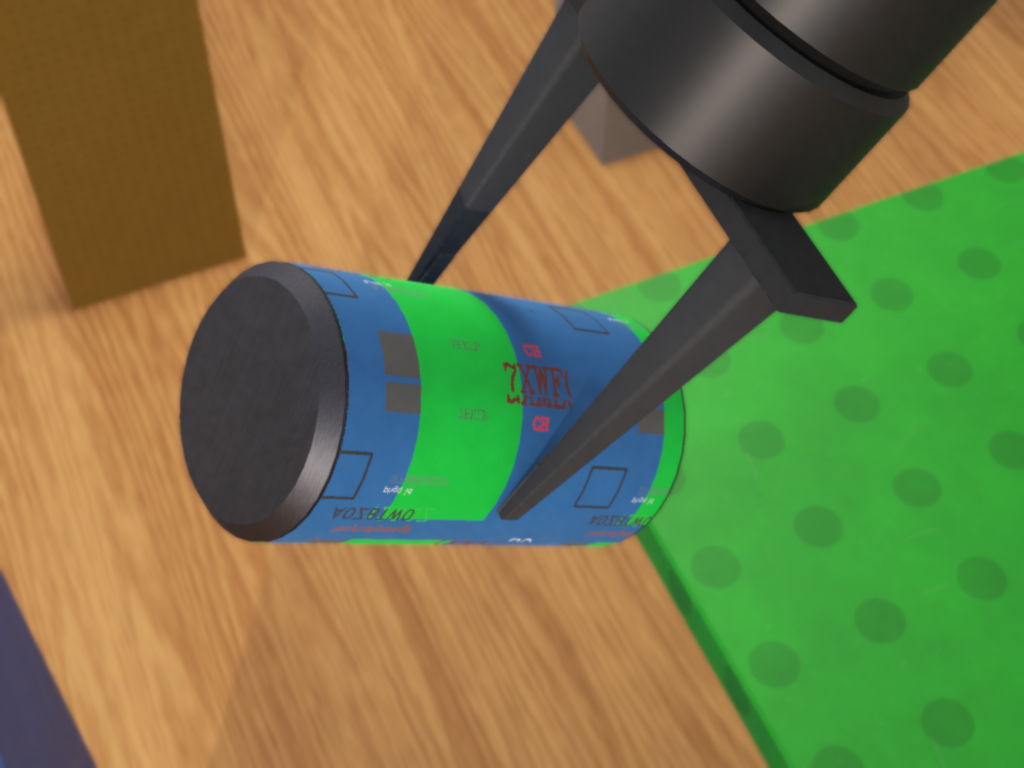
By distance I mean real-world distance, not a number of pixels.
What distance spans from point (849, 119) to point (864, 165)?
1671 mm

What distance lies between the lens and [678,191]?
1.907 meters

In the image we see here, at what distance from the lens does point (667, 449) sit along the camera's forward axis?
41.9 centimetres

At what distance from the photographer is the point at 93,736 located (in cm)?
147.3

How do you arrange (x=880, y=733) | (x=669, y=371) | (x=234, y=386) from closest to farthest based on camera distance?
1. (x=669, y=371)
2. (x=234, y=386)
3. (x=880, y=733)

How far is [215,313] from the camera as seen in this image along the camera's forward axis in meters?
0.379

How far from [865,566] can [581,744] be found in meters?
0.728

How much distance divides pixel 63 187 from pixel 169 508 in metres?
0.352

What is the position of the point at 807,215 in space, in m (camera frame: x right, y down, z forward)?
(0.352, -0.201, 1.884)

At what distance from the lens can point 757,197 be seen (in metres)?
0.329

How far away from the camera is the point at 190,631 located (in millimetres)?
1541

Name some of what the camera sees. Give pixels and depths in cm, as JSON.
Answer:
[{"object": "can", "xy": [409, 414], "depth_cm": 35.8}]

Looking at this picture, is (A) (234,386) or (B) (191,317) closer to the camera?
(A) (234,386)

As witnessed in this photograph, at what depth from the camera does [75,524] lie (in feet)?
5.298

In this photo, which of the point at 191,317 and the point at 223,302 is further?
the point at 191,317

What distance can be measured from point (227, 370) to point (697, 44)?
0.447ft

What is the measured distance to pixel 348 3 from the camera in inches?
83.37

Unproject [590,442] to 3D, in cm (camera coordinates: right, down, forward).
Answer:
(1.8, 1.4, 36.5)
